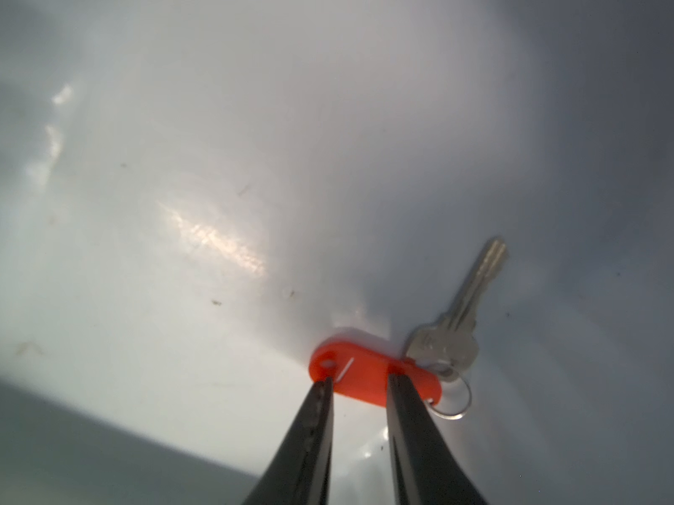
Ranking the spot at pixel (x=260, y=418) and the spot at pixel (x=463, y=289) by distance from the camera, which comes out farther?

the spot at pixel (x=260, y=418)

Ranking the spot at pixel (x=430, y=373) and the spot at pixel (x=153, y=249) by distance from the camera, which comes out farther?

the spot at pixel (x=430, y=373)

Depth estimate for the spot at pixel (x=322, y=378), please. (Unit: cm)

9.7 centimeters

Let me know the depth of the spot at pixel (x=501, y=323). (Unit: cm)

9.1 centimeters

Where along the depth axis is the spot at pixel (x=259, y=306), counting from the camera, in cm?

8.8 centimeters

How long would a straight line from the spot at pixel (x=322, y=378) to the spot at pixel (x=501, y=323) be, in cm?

6.2 centimeters

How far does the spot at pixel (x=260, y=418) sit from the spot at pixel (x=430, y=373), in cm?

6.3 centimeters

